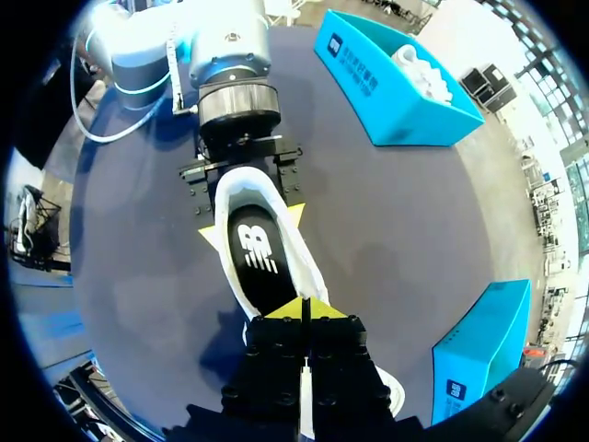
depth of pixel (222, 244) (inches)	6.2
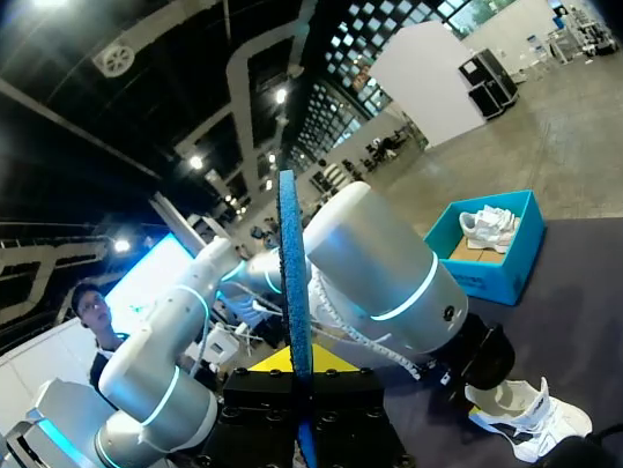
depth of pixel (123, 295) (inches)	53.8
